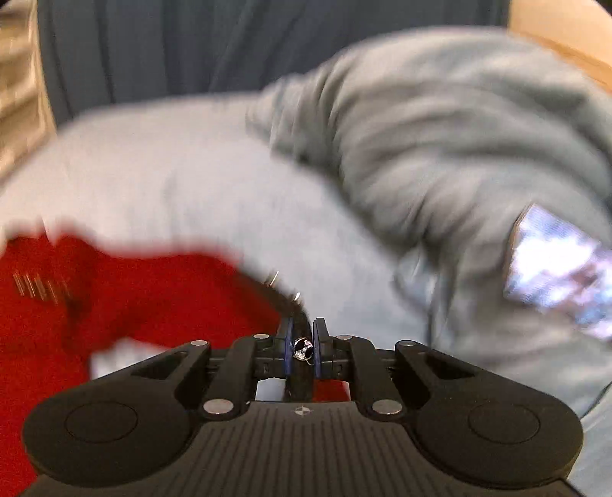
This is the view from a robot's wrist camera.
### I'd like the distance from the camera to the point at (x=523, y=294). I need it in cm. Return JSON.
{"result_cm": 17.1}

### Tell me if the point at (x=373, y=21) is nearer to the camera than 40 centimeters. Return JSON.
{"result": false}

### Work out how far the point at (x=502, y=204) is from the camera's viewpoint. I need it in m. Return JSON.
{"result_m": 0.201}

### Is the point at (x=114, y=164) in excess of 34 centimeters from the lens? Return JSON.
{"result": true}

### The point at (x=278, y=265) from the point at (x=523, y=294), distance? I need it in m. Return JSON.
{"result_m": 0.283}

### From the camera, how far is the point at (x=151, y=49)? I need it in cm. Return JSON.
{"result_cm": 75.2}

